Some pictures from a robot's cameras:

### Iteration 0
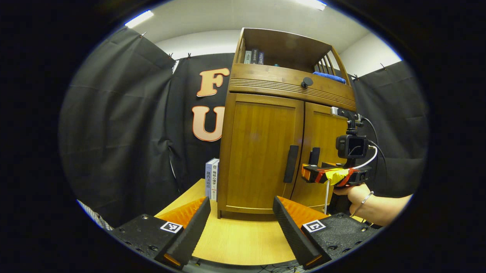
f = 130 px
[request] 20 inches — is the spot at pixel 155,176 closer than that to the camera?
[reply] No

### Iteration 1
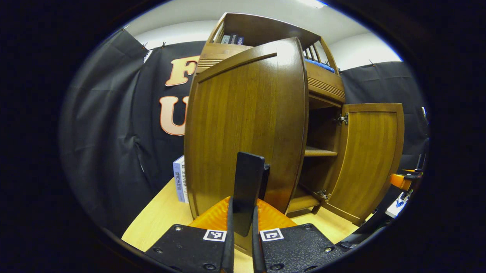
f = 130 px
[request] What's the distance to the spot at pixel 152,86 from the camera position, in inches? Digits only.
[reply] 28.4
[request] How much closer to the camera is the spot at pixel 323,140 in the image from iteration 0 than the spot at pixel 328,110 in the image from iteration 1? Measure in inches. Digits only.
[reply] 2.7
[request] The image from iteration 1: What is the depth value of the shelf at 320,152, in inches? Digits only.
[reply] 15.5
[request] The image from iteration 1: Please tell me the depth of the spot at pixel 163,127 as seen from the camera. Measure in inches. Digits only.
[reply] 31.0
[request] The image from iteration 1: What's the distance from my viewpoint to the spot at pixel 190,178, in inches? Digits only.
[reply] 11.9
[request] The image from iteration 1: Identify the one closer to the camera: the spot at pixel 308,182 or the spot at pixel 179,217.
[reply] spot at pixel 179,217
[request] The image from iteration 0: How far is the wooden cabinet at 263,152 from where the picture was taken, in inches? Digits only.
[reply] 16.0
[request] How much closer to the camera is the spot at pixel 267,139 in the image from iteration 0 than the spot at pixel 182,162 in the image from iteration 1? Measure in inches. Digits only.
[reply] 4.6
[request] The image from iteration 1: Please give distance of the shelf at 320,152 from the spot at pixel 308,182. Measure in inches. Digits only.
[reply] 11.4
